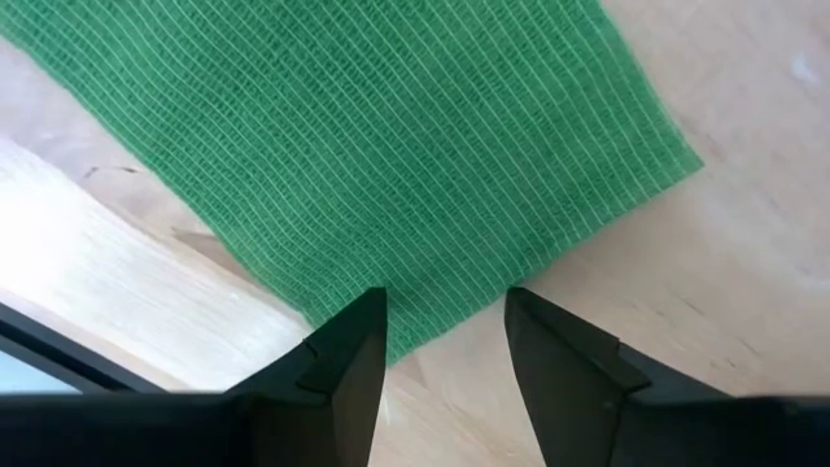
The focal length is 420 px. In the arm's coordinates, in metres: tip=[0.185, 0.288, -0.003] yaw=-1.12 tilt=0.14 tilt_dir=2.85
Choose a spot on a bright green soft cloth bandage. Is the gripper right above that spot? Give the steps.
Bright green soft cloth bandage: pixel (398, 143)
Going straight down, the gripper lands at: (452, 304)
Error right in the picture: about -0.013 m
Error up in the picture: about 0.041 m
Picture right, in the arm's axes = (cos(yaw), sin(yaw)) = (cos(-1.12), sin(-1.12)) = (0.436, -0.900)
Picture up, in the arm's axes = (-sin(yaw), cos(yaw)) = (0.900, 0.436)
Move = error right * picture right + error up * picture up = -0.013 * (0.436, -0.900) + 0.041 * (0.900, 0.436) = (0.031, 0.030) m
Target = tip + move = (0.185, 0.288) + (0.031, 0.030) = (0.216, 0.318) m
Length of the move = sqrt(0.031^2 + 0.030^2) = 0.043 m
Lined up (within 0.02 m)? 0.043 >= 0.02, so no
